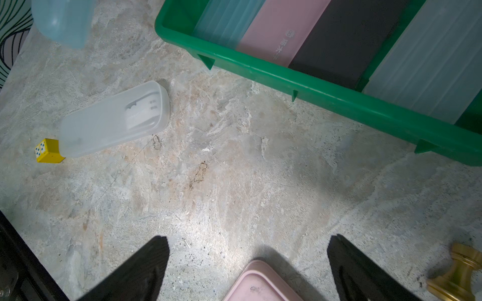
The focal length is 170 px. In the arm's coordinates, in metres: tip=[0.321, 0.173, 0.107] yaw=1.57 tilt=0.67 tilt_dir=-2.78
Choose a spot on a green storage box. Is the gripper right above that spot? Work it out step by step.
Green storage box: at (435, 136)
Spot straight below the gripper: (269, 210)
Offset right in the picture ~ 0.123 m
Offset up in the picture ~ 0.062 m
Picture right, in the arm's axes = (cos(yaw), sin(yaw)) = (cos(1.57), sin(1.57)) = (0.001, 1.000)
Picture up, in the arm's axes = (-sin(yaw), cos(yaw)) = (-1.000, 0.001)
Move = offset right * picture right + offset up * picture up = 0.123 * (0.001, 1.000) + 0.062 * (-1.000, 0.001) = (-0.062, 0.123) m
Target = tip + move = (0.321, 0.173) + (-0.062, 0.123) = (0.259, 0.296) m
Length of the move = sqrt((-0.062)**2 + 0.123**2) = 0.138 m
Lined up (within 0.02 m)? 0.138 >= 0.02, so no
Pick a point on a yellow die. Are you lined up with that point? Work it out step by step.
Yellow die: at (47, 154)
Spot straight below the gripper: (269, 210)
Offset right in the picture ~ -0.370 m
Offset up in the picture ~ 0.069 m
Picture right, in the arm's axes = (cos(yaw), sin(yaw)) = (cos(1.57), sin(1.57)) = (0.001, 1.000)
Picture up, in the arm's axes = (-sin(yaw), cos(yaw)) = (-1.000, 0.001)
Move = offset right * picture right + offset up * picture up = -0.370 * (0.001, 1.000) + 0.069 * (-1.000, 0.001) = (-0.069, -0.370) m
Target = tip + move = (0.321, 0.173) + (-0.069, -0.370) = (0.252, -0.197) m
Length of the move = sqrt((-0.069)**2 + (-0.370)**2) = 0.376 m
Lined up (within 0.02 m)? 0.376 >= 0.02, so no
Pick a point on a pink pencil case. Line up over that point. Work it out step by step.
Pink pencil case: at (285, 20)
Spot straight below the gripper: (269, 210)
Offset right in the picture ~ 0.025 m
Offset up in the picture ~ 0.222 m
Picture right, in the arm's axes = (cos(yaw), sin(yaw)) = (cos(1.57), sin(1.57)) = (0.001, 1.000)
Picture up, in the arm's axes = (-sin(yaw), cos(yaw)) = (-1.000, 0.001)
Move = offset right * picture right + offset up * picture up = 0.025 * (0.001, 1.000) + 0.222 * (-1.000, 0.001) = (-0.222, 0.025) m
Target = tip + move = (0.321, 0.173) + (-0.222, 0.025) = (0.099, 0.198) m
Length of the move = sqrt((-0.222)**2 + 0.025**2) = 0.223 m
Already lined up (within 0.02 m)? 0.223 >= 0.02, so no
